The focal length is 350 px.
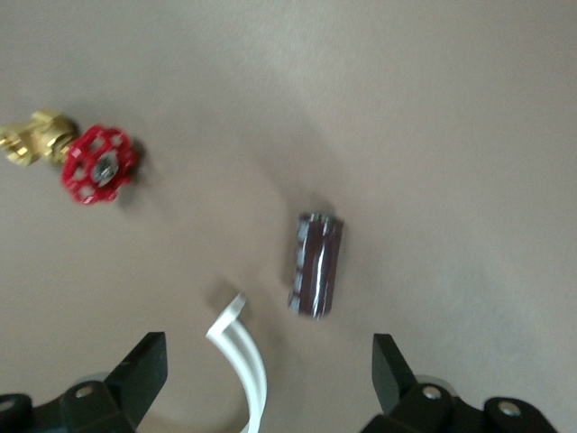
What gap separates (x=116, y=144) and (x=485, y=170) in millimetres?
229

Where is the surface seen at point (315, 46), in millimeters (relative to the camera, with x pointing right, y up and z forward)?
(14, 105, 211)

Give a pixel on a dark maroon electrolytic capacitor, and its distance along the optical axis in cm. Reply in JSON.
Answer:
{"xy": [315, 264], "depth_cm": 21.4}

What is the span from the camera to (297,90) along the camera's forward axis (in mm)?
218

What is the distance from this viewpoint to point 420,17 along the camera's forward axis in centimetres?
20.0

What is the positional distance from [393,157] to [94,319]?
256mm

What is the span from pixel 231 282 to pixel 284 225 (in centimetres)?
5.9

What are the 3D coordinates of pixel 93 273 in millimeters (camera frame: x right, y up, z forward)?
(-152, -41, 265)

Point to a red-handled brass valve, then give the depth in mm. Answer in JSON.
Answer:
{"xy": [91, 162], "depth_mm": 201}

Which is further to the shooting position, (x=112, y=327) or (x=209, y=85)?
(x=112, y=327)

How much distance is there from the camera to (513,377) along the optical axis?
0.793ft

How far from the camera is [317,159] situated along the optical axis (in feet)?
0.740

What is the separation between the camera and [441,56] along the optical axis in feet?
0.666

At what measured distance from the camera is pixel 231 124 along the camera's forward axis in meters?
0.227

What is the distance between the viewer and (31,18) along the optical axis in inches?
8.96

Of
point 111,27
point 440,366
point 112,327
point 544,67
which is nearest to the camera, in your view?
point 544,67

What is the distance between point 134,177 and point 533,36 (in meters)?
0.261

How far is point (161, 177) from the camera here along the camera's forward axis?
0.791 feet

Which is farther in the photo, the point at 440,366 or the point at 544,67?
the point at 440,366
